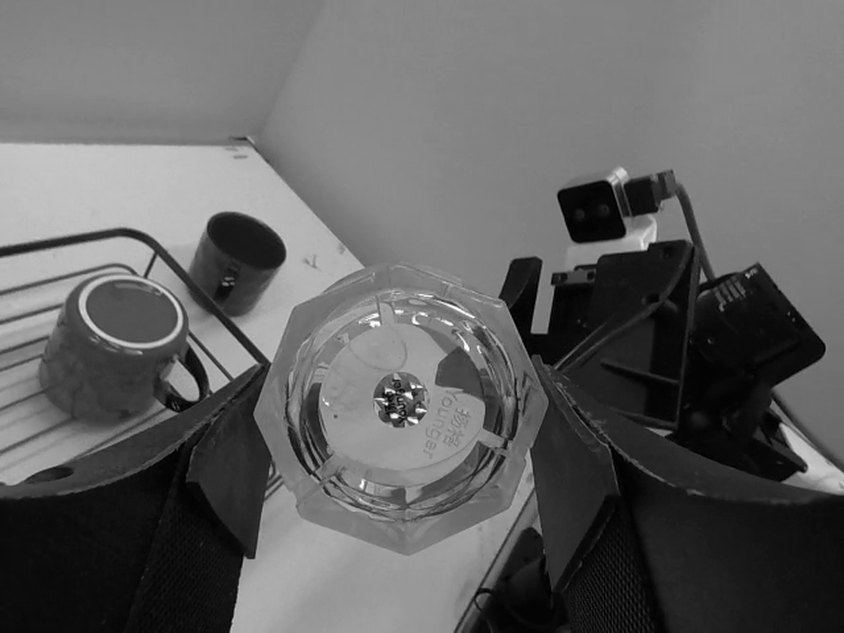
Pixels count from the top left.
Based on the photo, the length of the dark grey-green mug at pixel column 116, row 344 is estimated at 4.7 inches.
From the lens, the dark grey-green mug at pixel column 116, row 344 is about 14.0 inches away.
